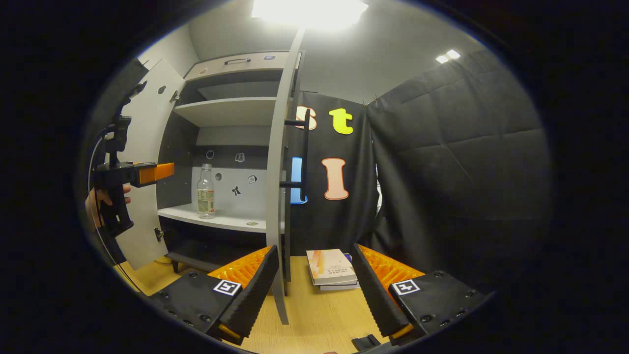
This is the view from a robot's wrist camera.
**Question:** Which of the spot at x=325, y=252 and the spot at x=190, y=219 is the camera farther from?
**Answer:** The spot at x=325, y=252.

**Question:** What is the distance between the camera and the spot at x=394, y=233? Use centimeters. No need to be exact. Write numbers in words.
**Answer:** Eighty-five centimetres.

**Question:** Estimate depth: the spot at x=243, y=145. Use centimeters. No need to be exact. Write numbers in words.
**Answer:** Sixty-six centimetres.

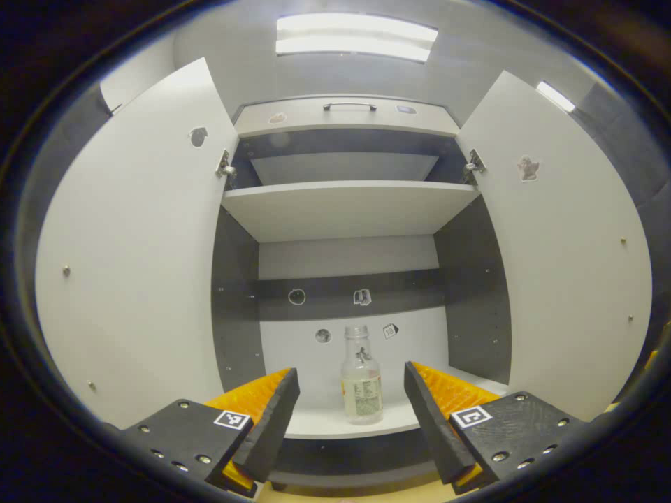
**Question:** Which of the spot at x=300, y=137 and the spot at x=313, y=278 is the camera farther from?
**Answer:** The spot at x=313, y=278.

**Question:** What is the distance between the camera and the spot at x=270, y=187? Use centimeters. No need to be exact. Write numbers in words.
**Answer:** Thirty-six centimetres.

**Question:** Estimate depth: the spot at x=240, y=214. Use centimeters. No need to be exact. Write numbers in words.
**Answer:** Forty-two centimetres.

